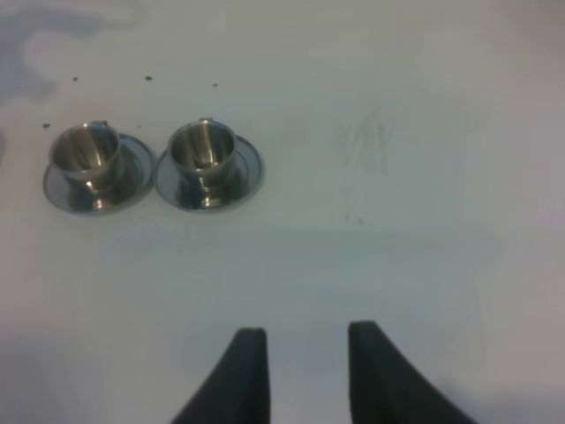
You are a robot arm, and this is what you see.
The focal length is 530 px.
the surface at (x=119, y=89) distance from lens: 20.8 inches.
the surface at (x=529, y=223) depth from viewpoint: 15.7 inches.
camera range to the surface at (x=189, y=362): 3.9 inches.
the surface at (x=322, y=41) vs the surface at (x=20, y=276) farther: The surface at (x=322, y=41).
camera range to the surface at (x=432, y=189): 16.7 inches.
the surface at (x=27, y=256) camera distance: 16.1 inches.
